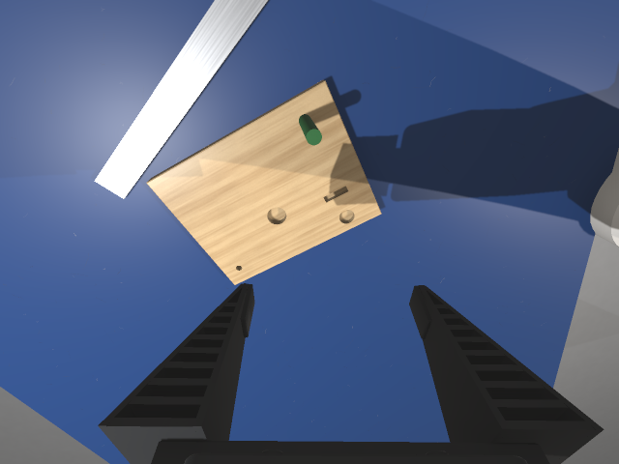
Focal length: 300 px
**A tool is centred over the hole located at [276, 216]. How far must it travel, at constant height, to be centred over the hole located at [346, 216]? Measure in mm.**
About 47 mm.

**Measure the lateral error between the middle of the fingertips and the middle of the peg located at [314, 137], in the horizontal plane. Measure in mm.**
About 51 mm.

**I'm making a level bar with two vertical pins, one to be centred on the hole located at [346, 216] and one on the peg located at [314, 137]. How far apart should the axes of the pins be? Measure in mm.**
About 68 mm.

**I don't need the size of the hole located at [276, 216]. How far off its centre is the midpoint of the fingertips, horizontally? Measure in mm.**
About 22 mm.

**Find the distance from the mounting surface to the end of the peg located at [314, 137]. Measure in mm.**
About 40 mm.

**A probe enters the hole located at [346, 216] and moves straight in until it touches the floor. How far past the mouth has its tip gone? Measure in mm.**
About 4 mm.

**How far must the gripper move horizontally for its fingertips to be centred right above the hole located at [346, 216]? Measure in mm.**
About 29 mm.

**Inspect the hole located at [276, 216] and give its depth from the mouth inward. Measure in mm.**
About 5 mm.

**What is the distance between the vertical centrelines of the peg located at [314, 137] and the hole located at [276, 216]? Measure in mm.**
About 62 mm.

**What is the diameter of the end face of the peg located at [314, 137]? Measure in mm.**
About 7 mm.

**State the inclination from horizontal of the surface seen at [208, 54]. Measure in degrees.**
About 0°.

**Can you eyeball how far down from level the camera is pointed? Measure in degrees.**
About 59°.

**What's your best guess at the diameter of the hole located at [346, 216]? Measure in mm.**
About 11 mm.

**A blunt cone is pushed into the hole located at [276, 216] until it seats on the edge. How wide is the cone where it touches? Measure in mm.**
About 13 mm.

